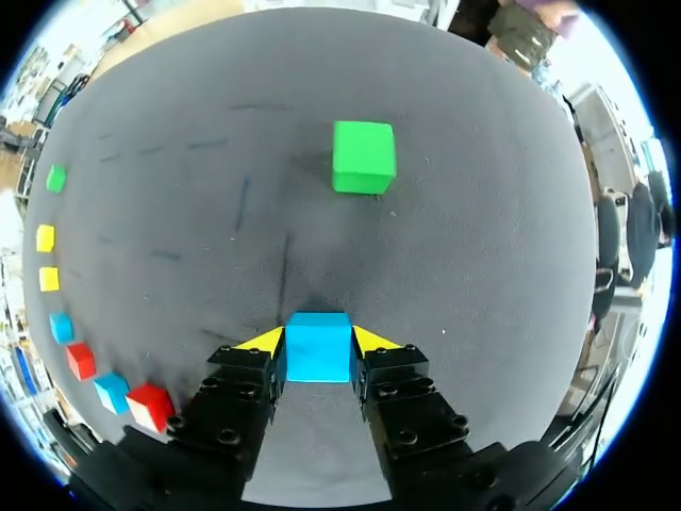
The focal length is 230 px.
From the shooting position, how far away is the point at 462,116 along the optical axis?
0.13 m

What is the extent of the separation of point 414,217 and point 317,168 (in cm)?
6.5

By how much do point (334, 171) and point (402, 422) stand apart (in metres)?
0.10

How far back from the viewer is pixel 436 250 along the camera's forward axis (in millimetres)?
125

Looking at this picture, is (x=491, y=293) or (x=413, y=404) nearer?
(x=413, y=404)

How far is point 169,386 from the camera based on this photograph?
0.402 feet

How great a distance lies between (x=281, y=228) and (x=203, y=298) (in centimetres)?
6.8

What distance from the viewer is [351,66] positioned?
0.14m

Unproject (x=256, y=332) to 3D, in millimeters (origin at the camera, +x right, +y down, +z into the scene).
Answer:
(-42, 51, 125)

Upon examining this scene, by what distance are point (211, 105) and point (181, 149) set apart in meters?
0.04

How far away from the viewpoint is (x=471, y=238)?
12.5 cm

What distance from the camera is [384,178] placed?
0.10 meters

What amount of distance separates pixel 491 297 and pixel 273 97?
21.0 cm

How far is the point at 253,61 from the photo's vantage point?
138 mm

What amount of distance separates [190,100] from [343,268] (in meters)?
0.19

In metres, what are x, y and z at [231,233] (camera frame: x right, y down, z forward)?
(-0.058, -0.009, 0.129)

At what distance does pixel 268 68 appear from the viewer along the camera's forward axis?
137 mm

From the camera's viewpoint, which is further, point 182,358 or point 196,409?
point 182,358

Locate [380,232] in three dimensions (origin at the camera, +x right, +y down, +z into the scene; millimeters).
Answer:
(31, -9, 127)

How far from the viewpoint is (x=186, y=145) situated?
0.440 ft

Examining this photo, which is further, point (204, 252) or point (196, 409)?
point (204, 252)
